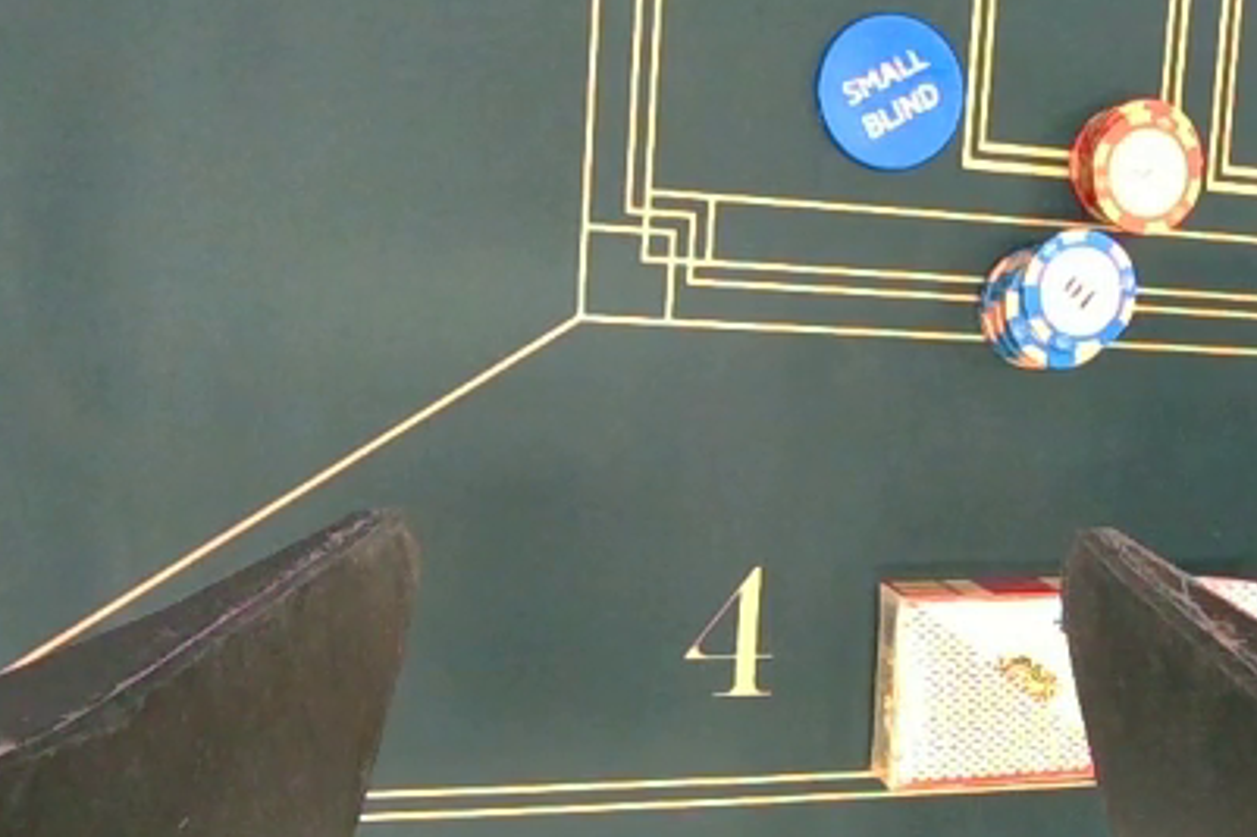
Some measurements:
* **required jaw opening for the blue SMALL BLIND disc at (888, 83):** 0.049 metres
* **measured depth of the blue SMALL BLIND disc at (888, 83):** 0.391 metres
